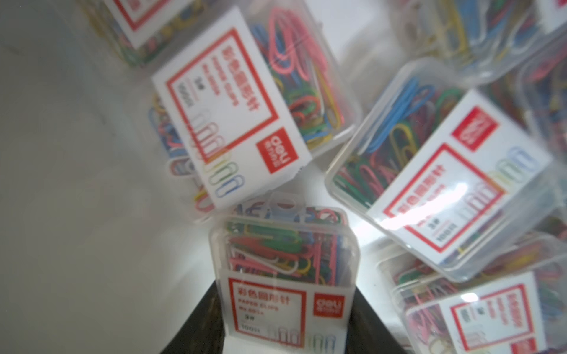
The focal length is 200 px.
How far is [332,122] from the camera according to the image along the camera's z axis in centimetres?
6.7

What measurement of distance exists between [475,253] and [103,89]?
0.575 feet

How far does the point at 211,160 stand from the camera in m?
0.071

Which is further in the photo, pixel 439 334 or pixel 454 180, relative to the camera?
pixel 439 334

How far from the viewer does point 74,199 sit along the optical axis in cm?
11.8

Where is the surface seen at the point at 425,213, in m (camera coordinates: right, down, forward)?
(0.051, 0.012, 0.071)

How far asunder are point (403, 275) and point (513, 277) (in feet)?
0.128

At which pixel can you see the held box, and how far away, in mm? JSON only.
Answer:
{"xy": [284, 266], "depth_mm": 68}

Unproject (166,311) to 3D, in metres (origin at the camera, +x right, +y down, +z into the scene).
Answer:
(-0.083, 0.092, 0.143)

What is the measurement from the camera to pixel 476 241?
0.073m

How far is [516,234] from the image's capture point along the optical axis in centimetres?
7.2

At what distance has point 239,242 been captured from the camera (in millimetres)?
70

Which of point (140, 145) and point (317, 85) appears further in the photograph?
point (140, 145)

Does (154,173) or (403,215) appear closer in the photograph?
(403,215)

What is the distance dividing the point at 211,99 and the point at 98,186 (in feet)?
0.329

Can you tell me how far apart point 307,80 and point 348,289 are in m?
0.066

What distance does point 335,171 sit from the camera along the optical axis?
76 millimetres

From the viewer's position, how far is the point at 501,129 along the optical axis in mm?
61
